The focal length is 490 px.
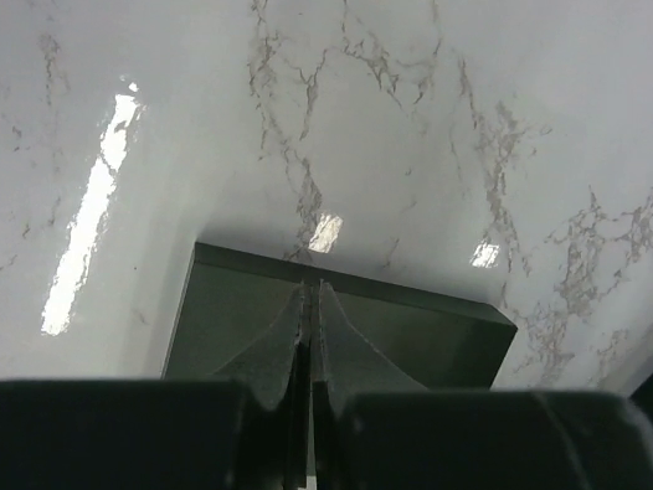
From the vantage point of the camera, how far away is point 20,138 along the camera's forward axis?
0.183 meters

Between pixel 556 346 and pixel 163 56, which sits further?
pixel 556 346

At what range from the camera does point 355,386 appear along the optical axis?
7.7 centimetres

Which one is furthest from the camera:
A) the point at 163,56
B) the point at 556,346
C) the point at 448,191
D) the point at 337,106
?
the point at 556,346

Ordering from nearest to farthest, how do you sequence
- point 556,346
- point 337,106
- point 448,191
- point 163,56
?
point 163,56, point 337,106, point 448,191, point 556,346

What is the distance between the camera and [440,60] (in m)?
0.212

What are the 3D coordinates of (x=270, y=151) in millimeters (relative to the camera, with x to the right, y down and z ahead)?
(-24, -40, 208)

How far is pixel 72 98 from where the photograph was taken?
0.600 ft

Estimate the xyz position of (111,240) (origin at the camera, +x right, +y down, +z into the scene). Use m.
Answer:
(-0.092, -0.002, 0.205)

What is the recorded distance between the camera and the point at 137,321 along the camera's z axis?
0.220m

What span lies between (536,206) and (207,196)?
0.537 feet

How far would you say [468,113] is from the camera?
22.4 centimetres

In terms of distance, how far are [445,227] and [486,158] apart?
0.038 m

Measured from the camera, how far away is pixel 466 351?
0.236m

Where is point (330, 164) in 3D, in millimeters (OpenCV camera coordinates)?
(2, -36, 216)

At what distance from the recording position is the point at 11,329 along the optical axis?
20.7 cm

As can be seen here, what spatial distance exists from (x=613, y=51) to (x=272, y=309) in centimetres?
20.1

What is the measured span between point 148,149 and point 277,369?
0.466ft

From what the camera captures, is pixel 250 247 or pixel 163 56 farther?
pixel 250 247

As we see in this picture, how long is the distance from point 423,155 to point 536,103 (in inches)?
2.39

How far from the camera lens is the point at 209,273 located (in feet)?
0.632

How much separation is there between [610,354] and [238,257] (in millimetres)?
235

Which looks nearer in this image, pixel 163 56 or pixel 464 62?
pixel 163 56
